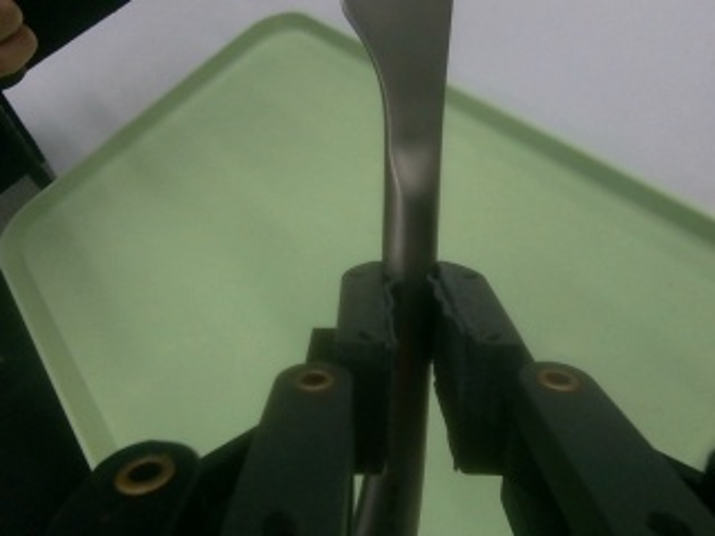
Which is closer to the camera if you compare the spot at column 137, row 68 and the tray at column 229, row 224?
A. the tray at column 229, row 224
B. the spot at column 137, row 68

A. the tray at column 229, row 224

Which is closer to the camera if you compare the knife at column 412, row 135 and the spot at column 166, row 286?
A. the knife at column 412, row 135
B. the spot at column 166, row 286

A. the knife at column 412, row 135

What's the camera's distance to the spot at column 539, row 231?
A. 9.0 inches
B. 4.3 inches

A. 9.0 inches

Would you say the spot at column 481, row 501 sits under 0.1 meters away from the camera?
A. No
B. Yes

A. No

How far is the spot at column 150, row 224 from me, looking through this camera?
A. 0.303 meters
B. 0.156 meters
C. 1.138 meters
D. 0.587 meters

A. 0.303 meters

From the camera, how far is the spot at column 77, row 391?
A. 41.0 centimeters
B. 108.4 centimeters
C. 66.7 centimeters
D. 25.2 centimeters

D. 25.2 centimeters

